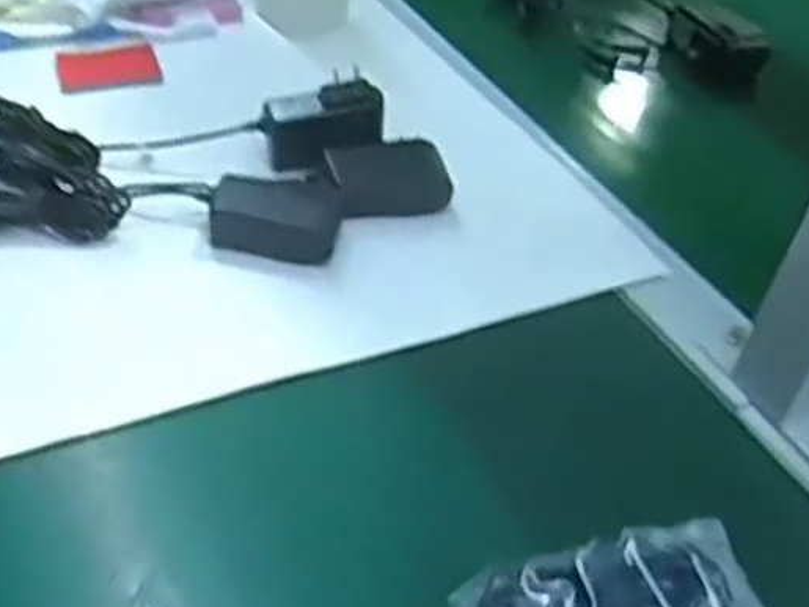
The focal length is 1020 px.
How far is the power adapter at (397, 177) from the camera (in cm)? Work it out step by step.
Endpoints: (336, 187), (448, 171)
Actual size ≈ 6.8 cm
Size in the image = √((448 - 336)² + (187 - 171)²) = 113 px
Distance from the camera = focal length × actual size / size in the image = 1020 × 6.8 / 113 = 61.4 cm
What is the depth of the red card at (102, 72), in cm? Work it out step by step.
Endpoints: (56, 74), (159, 62)
Actual size ≈ 7.4 cm
Size in the image = √((159 - 56)² + (74 - 62)²) = 104 px
Distance from the camera = focal length × actual size / size in the image = 1020 × 7.4 / 104 = 72.6 cm
